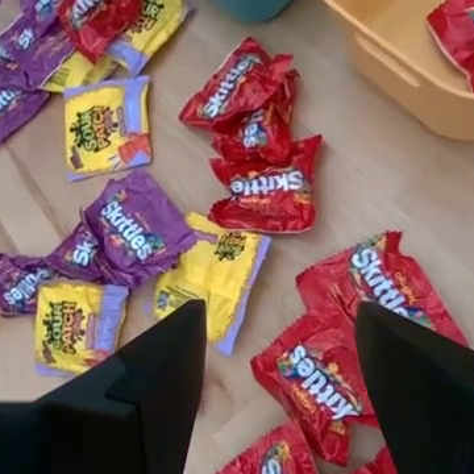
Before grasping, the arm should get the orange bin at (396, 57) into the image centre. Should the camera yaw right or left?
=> Right
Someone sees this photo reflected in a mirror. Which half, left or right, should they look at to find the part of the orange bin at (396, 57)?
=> Left
